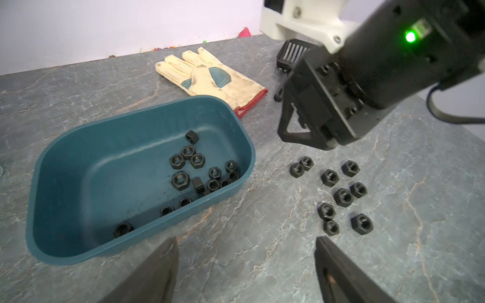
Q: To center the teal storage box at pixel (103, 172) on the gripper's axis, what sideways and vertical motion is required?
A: Left by 0.216 m, then down by 0.059 m.
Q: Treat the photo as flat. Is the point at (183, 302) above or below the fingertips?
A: Below.
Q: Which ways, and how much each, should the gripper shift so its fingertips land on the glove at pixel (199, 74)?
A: Left by 0.101 m, then up by 0.056 m, then forward by 0.355 m.
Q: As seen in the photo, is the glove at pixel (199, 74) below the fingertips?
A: No.
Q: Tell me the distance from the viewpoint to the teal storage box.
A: 0.261 m.
